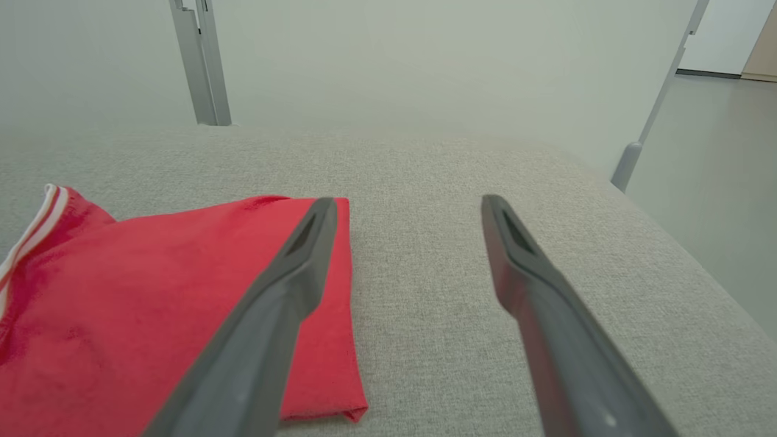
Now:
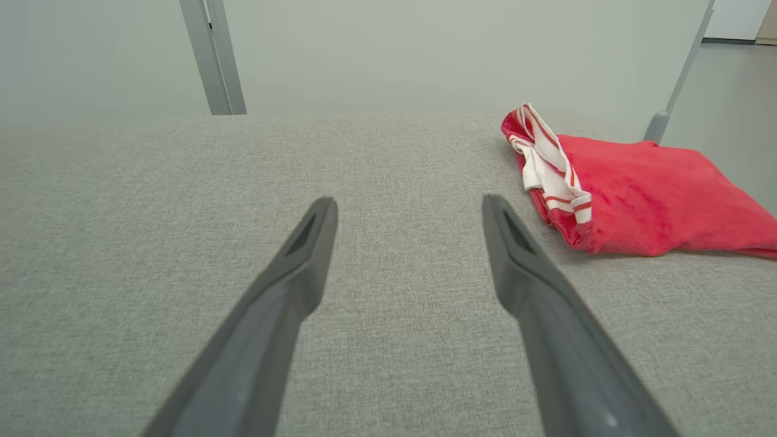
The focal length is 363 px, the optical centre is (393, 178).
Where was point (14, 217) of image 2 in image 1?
out of view
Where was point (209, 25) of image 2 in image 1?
[198, 30]
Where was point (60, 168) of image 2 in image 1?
[37, 170]
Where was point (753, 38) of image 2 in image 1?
[739, 73]
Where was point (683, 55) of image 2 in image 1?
[657, 86]
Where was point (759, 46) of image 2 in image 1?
[745, 81]
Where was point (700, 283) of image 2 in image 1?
[621, 311]
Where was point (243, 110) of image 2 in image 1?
[228, 121]
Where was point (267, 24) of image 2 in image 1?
[255, 39]
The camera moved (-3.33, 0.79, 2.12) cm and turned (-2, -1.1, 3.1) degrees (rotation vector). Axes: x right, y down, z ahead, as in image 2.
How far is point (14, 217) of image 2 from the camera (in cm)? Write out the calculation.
Match in image 1: out of view, so can't triangulate
Depth by eye ≈ 26.9 cm
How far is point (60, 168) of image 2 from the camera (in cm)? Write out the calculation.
Match in image 1: (37, 170)
Lens distortion: too large to triangulate
Depth by eye ≈ 33.0 cm
